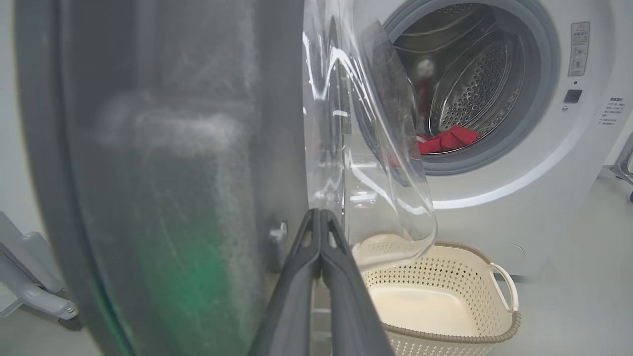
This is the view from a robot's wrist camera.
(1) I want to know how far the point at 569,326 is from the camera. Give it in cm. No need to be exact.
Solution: 54 centimeters
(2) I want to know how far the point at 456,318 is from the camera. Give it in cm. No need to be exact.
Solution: 49 centimeters
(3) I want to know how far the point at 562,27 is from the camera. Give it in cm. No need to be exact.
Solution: 32 centimeters
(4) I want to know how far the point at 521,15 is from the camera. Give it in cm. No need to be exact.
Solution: 33 centimeters
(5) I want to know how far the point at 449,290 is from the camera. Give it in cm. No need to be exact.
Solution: 53 centimeters
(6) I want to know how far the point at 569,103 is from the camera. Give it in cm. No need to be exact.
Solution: 36 centimeters
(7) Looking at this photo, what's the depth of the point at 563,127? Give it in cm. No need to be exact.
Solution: 38 centimeters
